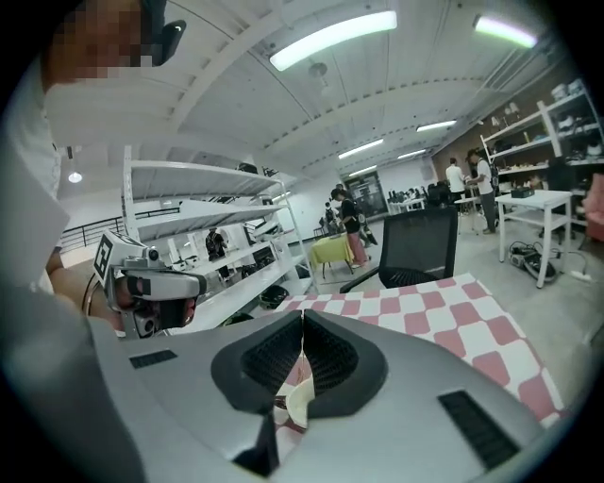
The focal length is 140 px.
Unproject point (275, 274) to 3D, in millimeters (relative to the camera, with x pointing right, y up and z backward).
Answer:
(-335, -424, -1677)

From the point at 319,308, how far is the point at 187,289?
1.614 feet

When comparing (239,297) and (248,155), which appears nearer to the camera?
(239,297)

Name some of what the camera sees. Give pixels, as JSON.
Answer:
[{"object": "cup", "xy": [297, 403]}]

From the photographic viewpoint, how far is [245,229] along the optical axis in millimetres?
4353

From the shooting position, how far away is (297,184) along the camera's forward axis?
5.177m

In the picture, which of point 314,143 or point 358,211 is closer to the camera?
point 358,211

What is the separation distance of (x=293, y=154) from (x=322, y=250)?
2612 mm

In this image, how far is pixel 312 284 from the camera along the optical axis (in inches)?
96.48

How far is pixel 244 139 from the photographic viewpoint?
218.7 cm

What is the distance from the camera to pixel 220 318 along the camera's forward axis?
912 mm

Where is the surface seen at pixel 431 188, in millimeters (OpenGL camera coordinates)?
(4646, 1869, -3939)

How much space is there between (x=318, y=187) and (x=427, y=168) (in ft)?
14.386

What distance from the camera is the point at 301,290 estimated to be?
2.135 m

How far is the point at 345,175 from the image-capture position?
498.6 cm

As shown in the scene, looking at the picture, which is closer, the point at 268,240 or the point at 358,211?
the point at 268,240

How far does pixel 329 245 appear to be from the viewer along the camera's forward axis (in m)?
2.390

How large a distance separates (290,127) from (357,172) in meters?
3.394
